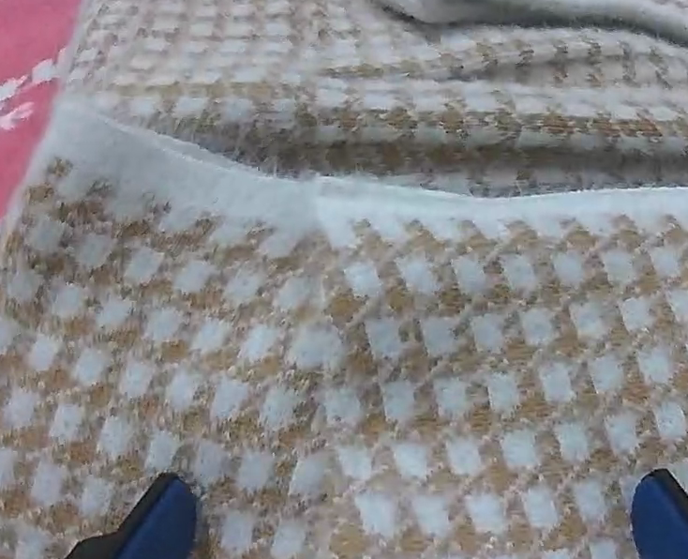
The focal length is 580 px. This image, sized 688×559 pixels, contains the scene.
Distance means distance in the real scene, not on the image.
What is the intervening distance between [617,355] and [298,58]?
123mm

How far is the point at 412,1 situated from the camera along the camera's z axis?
17.9 centimetres

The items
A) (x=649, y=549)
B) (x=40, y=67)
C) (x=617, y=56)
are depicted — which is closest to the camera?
(x=649, y=549)

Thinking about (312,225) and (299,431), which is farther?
(312,225)

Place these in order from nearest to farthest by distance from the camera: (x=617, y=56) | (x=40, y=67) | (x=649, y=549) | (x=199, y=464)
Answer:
(x=649, y=549)
(x=199, y=464)
(x=617, y=56)
(x=40, y=67)

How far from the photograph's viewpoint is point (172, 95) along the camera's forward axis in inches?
5.82

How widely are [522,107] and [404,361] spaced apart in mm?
77

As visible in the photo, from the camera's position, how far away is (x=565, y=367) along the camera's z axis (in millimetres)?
113

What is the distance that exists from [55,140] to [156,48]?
0.188ft

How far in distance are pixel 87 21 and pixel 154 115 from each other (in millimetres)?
105

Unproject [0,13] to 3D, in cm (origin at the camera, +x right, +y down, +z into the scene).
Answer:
(-21.5, -16.5, 28.1)

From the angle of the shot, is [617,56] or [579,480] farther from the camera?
[617,56]

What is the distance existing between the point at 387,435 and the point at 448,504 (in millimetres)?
19

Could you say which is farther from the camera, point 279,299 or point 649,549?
point 279,299

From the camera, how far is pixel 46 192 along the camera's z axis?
0.412 ft

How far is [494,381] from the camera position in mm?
113

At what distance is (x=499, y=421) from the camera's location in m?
0.109

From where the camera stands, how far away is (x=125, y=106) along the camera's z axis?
0.145 metres

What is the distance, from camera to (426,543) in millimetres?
96

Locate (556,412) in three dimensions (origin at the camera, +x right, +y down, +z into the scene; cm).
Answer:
(4.3, 2.7, 10.9)

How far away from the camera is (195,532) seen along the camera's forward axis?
0.345 feet

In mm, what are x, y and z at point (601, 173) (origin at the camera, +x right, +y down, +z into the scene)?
(70, -30, 146)
